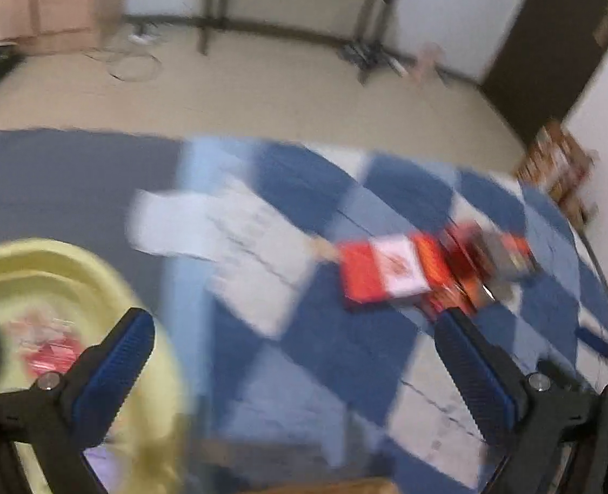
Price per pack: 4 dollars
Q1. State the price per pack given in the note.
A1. 4 dollars

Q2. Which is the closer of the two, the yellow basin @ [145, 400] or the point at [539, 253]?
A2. the yellow basin @ [145, 400]

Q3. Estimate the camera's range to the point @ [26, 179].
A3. about 0.271 metres

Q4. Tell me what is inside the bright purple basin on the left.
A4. The basin is yellow, with red items inside.

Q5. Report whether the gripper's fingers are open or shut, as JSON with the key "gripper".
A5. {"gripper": "open"}

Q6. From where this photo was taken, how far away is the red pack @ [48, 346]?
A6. about 0.206 metres

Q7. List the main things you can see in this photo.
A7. A yellow basin, red packs, a blue and white diamond-patterned cloth, a white piece of something flat, a dark door and two black gripper fingers.

